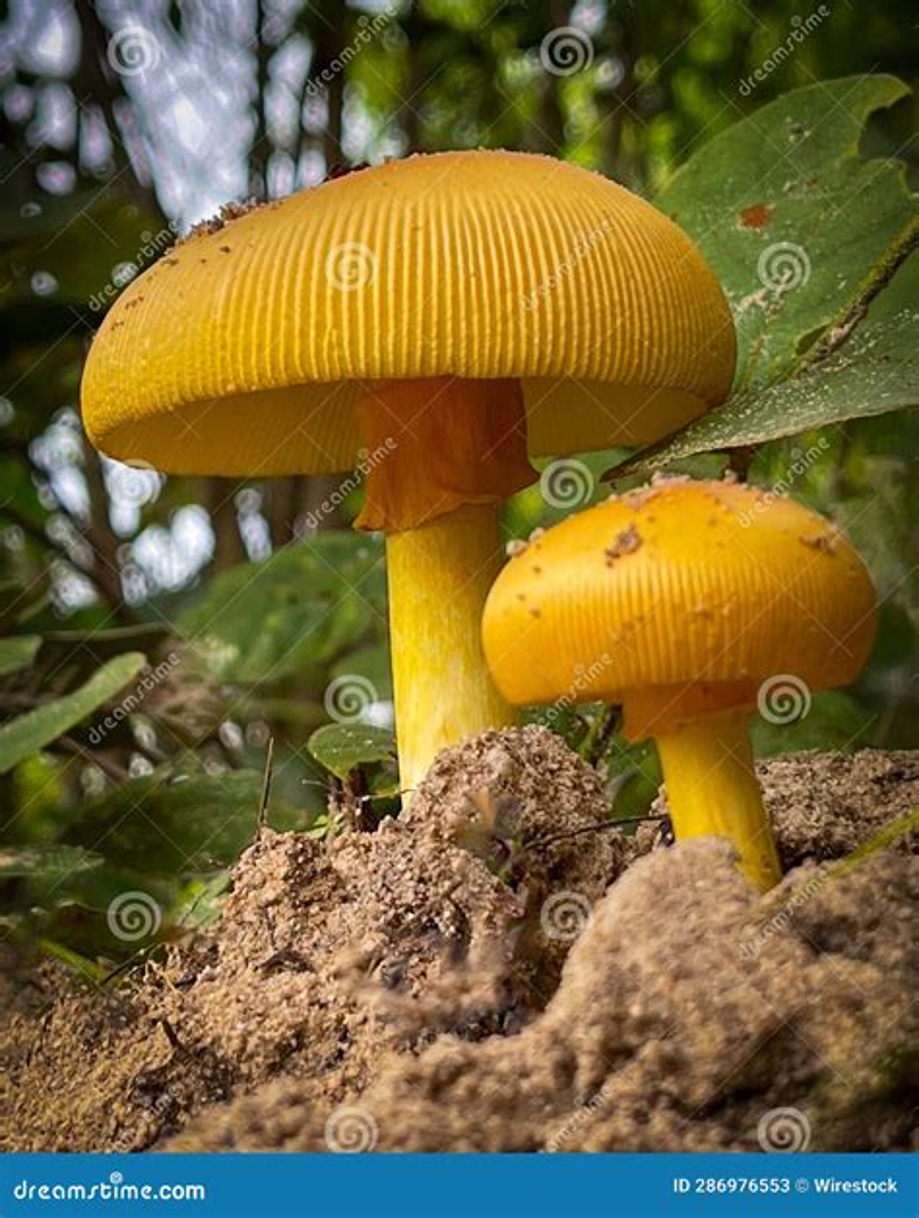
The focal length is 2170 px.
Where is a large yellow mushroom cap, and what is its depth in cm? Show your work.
Pixel: (408, 315)
Opposite edges: (88, 361), (710, 280)
Size in the image = sqrt((710 - 88)**2 + (361 - 280)**2) = 627 px
True size ~ 7.7 cm
Distance from the camera = focal length * true size / size in the image = 2170 * 7.7 / 627 = 26.6 cm
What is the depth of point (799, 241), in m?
0.319
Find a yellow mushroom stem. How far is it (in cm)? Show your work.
Pixel: (443, 547)
Opposite edges: (411, 788), (446, 377)
Size in the image = sqrt((446 - 411)**2 + (788 - 377)**2) = 412 px
True size ~ 5.5 cm
Distance from the camera = focal length * true size / size in the image = 2170 * 5.5 / 412 = 29.0 cm
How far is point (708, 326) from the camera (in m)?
0.273
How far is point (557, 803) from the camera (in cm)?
27.4
